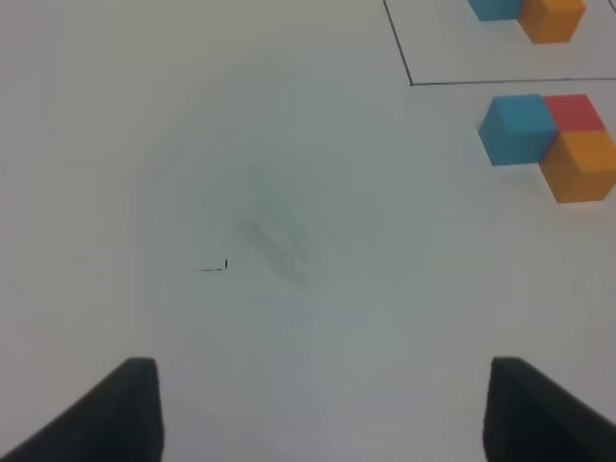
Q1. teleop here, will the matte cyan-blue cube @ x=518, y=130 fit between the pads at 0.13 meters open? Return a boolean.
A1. true

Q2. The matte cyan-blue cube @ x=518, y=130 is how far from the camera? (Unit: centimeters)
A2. Approximately 43.5 centimeters.

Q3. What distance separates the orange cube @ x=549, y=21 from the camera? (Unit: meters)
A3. About 0.535 meters.

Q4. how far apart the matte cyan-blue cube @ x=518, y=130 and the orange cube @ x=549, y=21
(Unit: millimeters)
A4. Approximately 164 millimeters.

